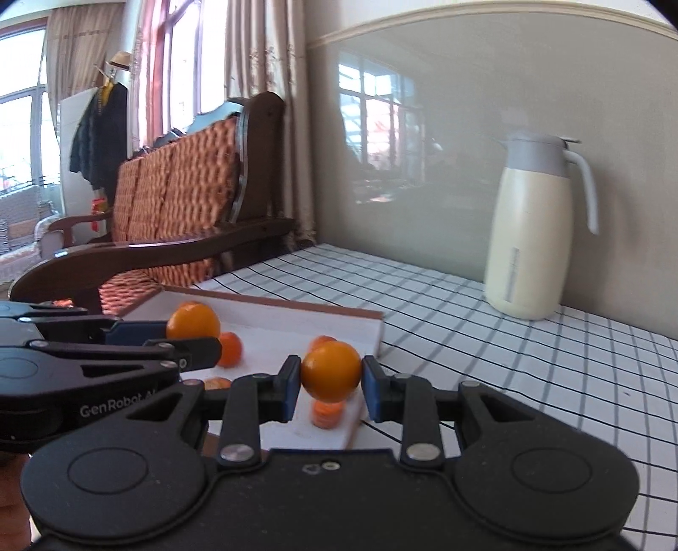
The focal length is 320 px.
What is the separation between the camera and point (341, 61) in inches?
25.02

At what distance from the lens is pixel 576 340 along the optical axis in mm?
350

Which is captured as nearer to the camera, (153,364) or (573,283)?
(153,364)

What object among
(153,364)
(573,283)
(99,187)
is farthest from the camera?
(99,187)

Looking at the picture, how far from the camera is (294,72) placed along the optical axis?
67.2 cm

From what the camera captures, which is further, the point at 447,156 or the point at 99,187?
the point at 99,187

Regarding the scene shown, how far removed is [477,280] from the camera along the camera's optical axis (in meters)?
0.59

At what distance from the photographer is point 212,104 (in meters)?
1.25

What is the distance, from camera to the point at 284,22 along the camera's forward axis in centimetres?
62.9

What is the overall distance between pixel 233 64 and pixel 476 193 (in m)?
0.80

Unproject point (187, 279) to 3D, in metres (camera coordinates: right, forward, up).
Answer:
(-0.426, 0.858, 0.024)

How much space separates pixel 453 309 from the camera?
45.9cm

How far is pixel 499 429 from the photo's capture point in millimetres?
60

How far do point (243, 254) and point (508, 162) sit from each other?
1.949 ft

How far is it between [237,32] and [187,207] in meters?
0.58

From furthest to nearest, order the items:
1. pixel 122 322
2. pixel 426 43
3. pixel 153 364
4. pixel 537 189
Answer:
pixel 426 43 → pixel 537 189 → pixel 122 322 → pixel 153 364

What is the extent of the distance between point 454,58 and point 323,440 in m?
0.67

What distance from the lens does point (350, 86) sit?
0.65m

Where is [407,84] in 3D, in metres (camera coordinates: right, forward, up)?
(0.156, 0.555, 0.430)

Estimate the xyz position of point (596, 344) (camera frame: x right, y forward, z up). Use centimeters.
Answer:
(37.7, 33.3, -8.1)

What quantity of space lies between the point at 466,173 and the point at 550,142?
225 mm

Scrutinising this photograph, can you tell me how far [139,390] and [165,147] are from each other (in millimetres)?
1296

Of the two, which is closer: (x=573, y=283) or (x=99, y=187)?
(x=573, y=283)
